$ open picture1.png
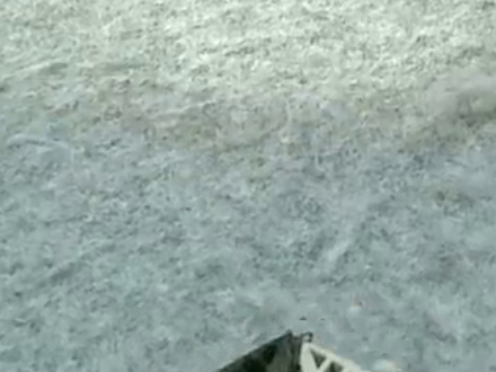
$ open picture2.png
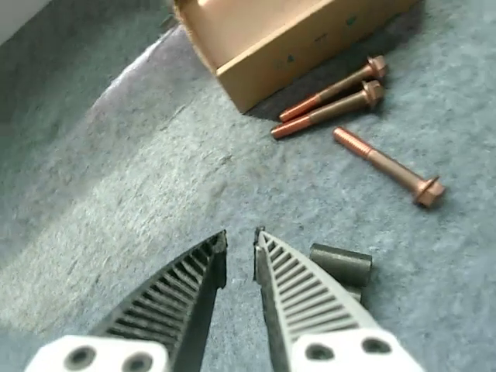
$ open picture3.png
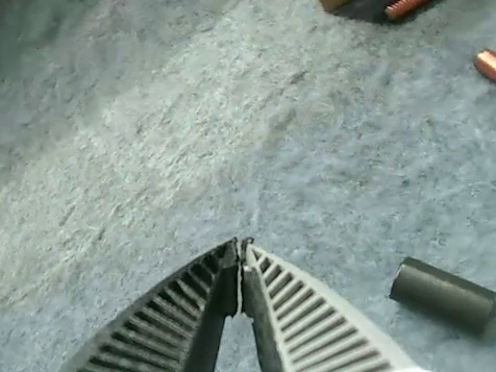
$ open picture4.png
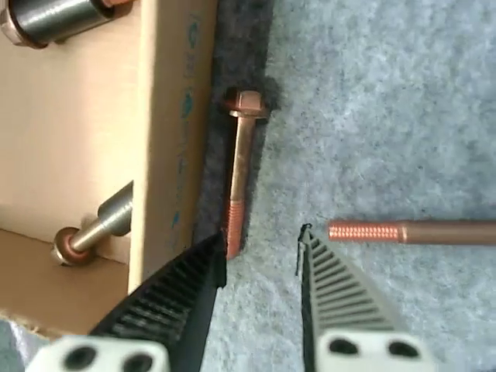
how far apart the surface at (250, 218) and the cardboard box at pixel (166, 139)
0.060 m
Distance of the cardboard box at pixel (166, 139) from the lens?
0.115 m
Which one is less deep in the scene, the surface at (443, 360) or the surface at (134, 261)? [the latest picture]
The surface at (134, 261)
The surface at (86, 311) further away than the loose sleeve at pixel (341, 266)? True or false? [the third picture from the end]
True
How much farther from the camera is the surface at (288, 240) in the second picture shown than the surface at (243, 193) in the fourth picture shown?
0.073 m
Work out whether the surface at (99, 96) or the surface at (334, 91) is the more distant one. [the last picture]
The surface at (99, 96)
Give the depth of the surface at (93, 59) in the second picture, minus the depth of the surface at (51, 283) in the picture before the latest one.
0.074 m
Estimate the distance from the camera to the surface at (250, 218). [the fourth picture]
0.159 m
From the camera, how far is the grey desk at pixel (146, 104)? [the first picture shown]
0.169 m
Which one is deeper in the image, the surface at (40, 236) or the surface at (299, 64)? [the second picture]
The surface at (40, 236)
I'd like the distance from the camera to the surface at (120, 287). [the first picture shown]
0.152 m
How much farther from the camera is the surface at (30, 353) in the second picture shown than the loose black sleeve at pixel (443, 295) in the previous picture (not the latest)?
0.095 m
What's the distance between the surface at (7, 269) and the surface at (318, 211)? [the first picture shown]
0.067 m
